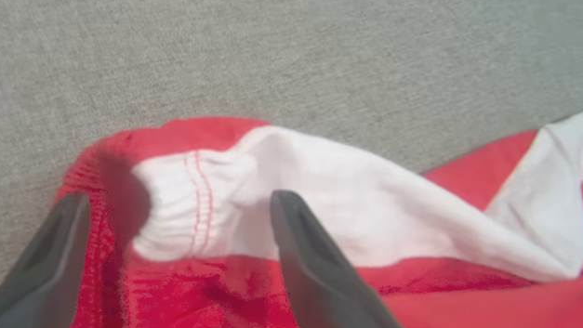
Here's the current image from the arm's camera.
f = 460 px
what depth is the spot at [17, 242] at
Estimated at 10.0 centimeters.

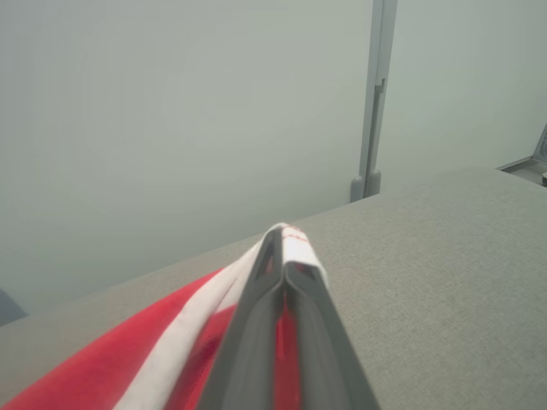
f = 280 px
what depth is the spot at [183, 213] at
Estimated at 69.6 centimeters.

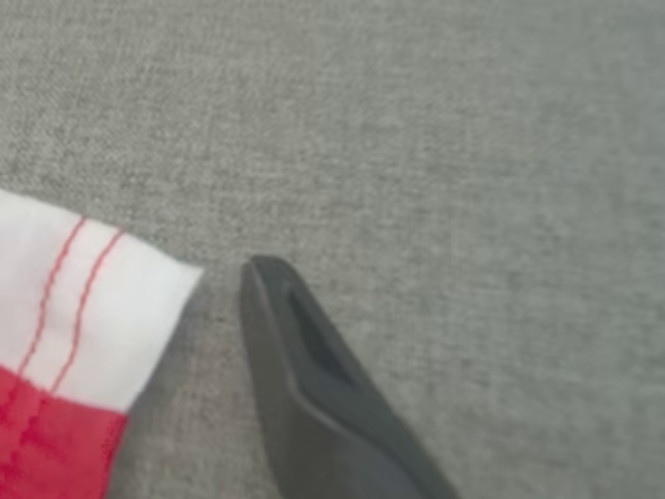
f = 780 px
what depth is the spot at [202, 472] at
Estimated at 9.2 centimeters.

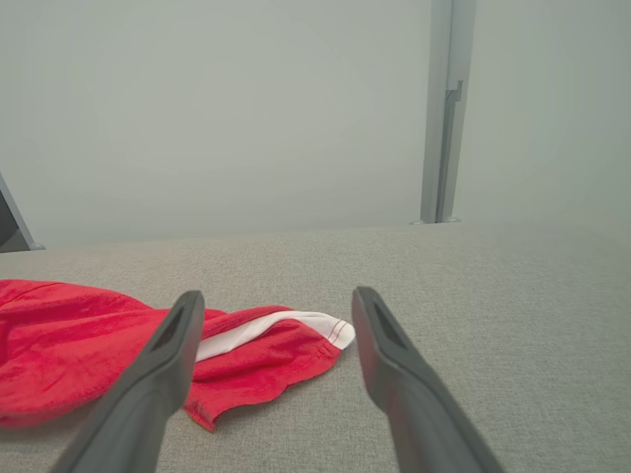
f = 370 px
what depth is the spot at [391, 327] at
Estimated at 9.2 centimeters.

